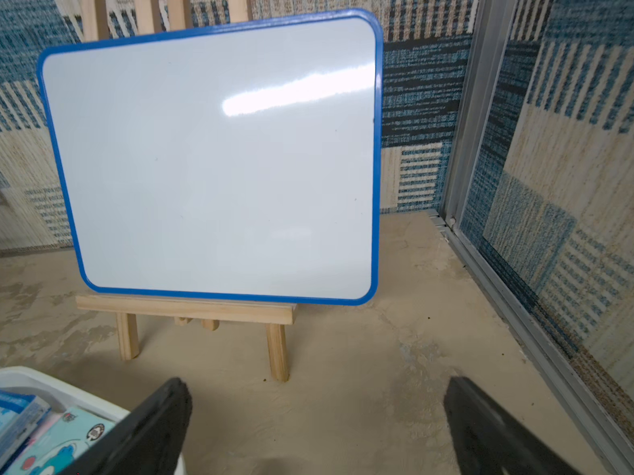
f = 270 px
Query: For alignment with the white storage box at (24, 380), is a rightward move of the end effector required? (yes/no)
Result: No.
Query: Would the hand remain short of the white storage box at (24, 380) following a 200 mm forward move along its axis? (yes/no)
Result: No.
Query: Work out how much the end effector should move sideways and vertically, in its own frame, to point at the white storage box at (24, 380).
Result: 260 mm to the left, 124 mm down.
